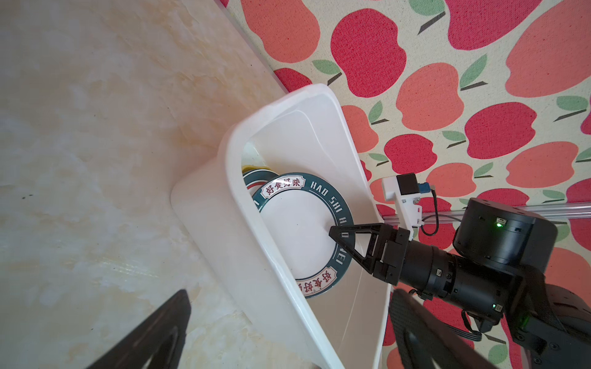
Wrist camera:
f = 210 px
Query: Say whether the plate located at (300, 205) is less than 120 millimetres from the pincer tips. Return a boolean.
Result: false
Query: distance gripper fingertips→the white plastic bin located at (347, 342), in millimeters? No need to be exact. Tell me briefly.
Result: Around 265 millimetres to the white plastic bin located at (347, 342).
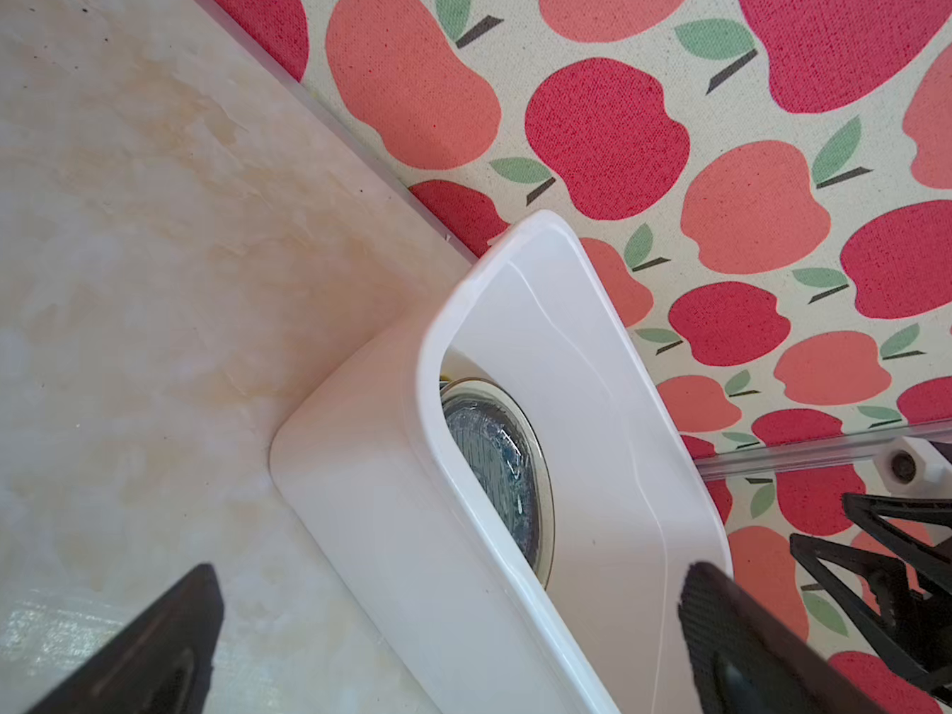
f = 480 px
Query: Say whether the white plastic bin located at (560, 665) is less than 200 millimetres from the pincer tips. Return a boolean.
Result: true
